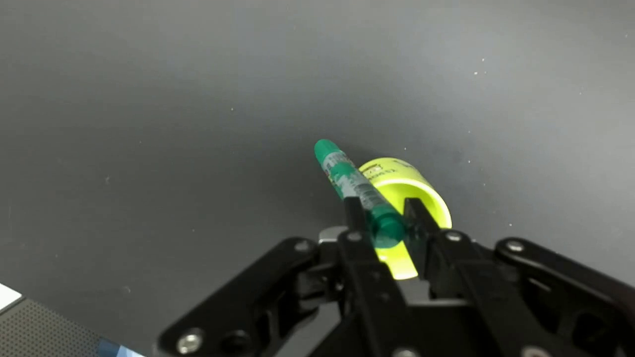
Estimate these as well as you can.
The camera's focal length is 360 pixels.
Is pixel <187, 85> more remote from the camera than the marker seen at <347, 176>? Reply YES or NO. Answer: YES
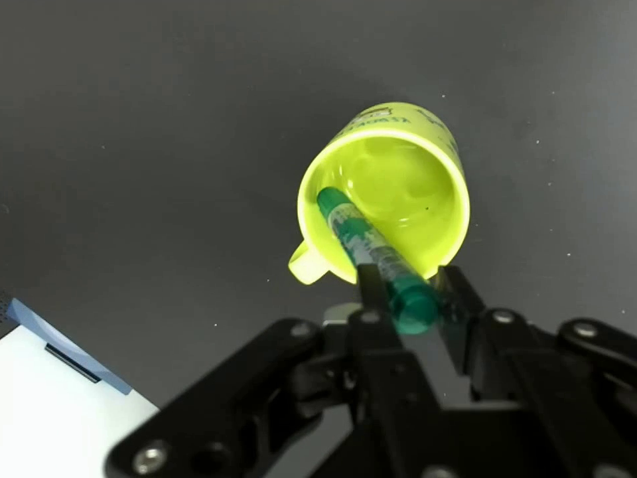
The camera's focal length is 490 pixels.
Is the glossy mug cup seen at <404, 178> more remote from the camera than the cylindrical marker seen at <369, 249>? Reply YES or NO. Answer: YES
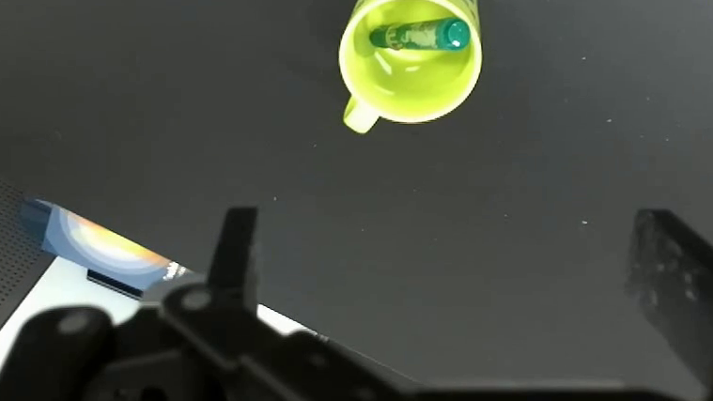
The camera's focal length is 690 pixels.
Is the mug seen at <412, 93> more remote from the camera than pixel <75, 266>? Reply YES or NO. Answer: NO
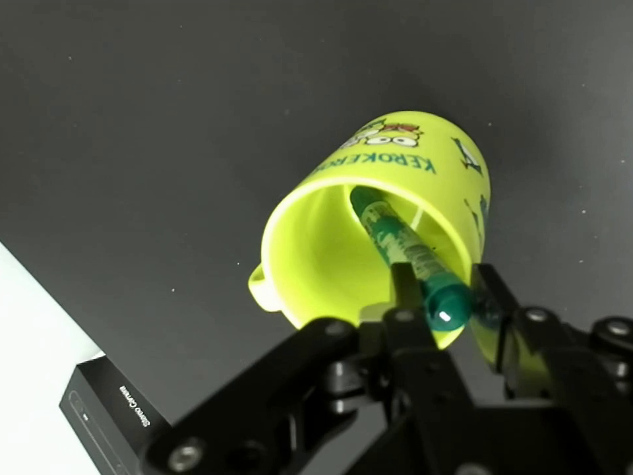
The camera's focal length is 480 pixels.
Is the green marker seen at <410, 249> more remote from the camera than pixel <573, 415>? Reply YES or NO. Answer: YES
